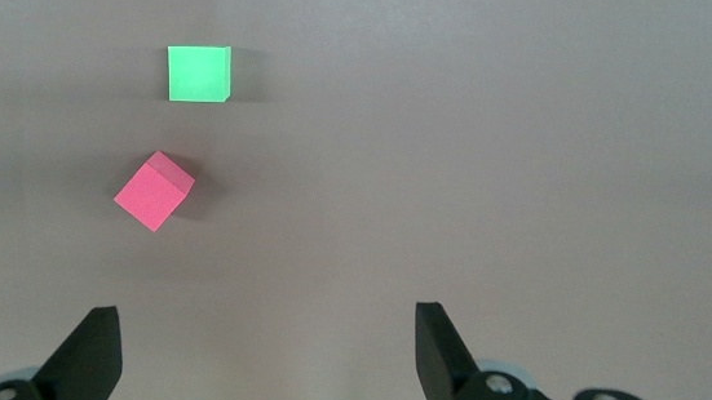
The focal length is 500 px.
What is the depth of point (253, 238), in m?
0.65
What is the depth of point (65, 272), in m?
0.65
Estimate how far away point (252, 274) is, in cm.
65.6
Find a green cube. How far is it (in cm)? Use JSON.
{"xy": [199, 70], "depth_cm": 54.5}
